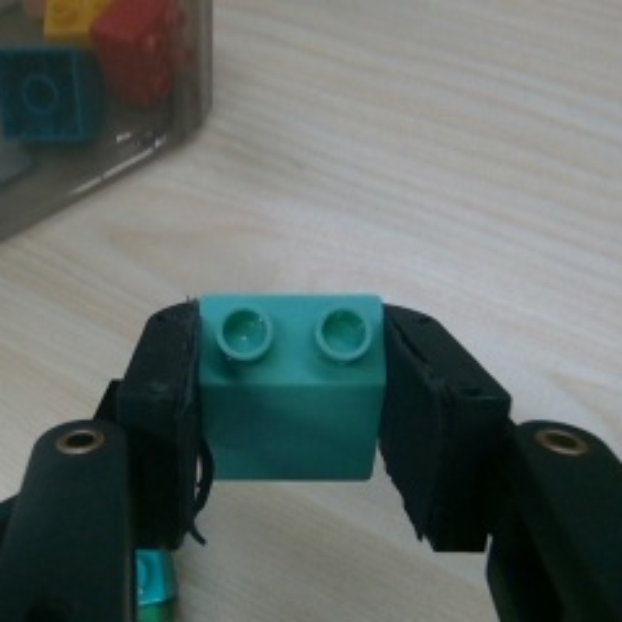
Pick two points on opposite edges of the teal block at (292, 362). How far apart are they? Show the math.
Actual span ≈ 3.5 cm
Opposite edges: (292, 296), (292, 478)
Span in pixels = 478 − 296 = 182 px
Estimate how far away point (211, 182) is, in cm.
21.4
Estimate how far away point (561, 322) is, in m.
0.185
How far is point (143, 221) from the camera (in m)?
0.209
